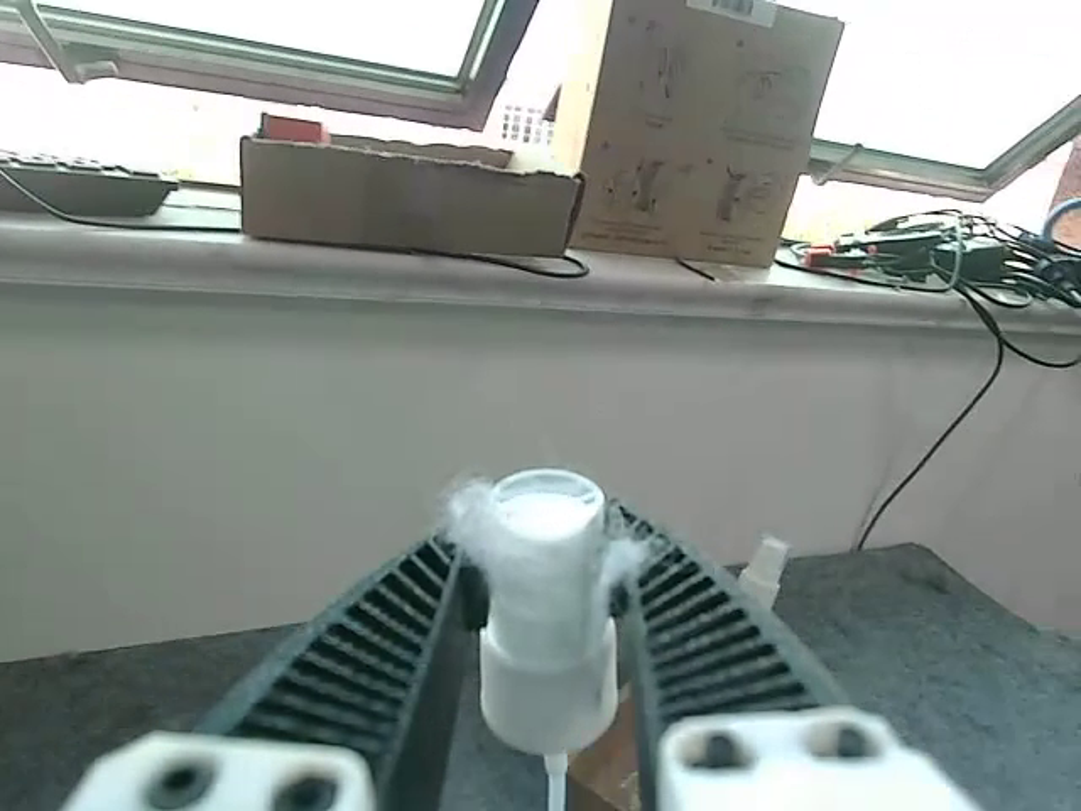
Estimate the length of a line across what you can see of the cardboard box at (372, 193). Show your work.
True size ≈ 17.5 cm
Endpoints: (242, 183), (575, 209)
Apparent size = √((575 - 242)² + (209 - 183)²) = 334 px
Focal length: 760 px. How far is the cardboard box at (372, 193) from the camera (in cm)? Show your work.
Distance from the camera = focal length × true size / apparent size = 760 × 17.5 / 334 = 39.8 cm
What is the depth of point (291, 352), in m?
0.45
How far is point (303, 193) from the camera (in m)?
0.38
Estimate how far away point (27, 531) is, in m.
0.42
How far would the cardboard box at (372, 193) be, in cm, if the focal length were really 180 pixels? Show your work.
Distance from the camera = focal length × true size / apparent size = 180 × 17.5 / 334 = 9.4 cm
